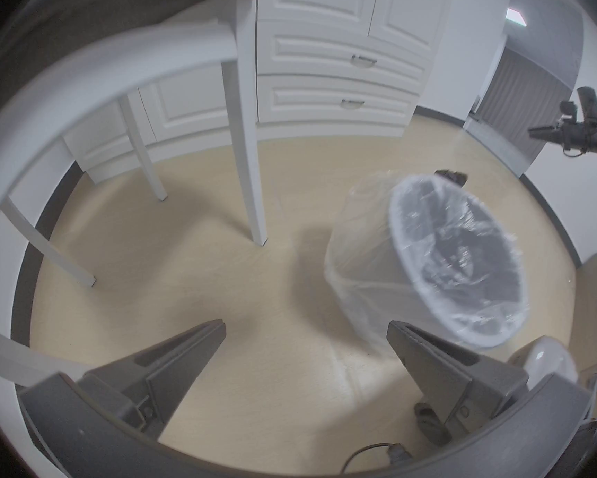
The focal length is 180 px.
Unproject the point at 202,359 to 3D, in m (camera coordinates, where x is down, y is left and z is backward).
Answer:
(0.058, 0.047, -0.071)

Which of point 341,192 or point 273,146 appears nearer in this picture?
point 341,192

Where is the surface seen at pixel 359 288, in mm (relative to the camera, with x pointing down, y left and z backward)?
(56, -69, -193)

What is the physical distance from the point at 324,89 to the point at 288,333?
0.80m

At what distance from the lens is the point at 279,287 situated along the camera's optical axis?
1.186 ft

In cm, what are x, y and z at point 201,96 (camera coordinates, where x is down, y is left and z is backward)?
(-47.7, 33.1, -45.8)

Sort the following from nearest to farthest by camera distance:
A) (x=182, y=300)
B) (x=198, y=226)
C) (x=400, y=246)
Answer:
(x=400, y=246), (x=182, y=300), (x=198, y=226)

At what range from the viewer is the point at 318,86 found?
0.54 meters

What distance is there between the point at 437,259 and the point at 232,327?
0.36 meters

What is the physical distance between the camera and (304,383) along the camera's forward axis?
26.4cm

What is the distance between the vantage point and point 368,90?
0.59m

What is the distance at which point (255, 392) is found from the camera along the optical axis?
249 mm

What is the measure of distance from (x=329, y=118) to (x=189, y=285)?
79.0 cm

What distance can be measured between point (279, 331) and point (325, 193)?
39.3 cm

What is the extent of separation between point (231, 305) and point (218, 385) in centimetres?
15.4

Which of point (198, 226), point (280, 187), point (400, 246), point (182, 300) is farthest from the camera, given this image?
point (280, 187)

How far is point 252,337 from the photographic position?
0.30 metres

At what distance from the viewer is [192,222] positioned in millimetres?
438

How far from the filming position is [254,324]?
0.32 m

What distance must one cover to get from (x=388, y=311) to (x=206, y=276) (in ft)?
1.15

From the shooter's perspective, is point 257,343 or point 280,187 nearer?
point 257,343

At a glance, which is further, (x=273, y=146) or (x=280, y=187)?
(x=273, y=146)

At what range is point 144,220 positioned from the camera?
42.9 centimetres
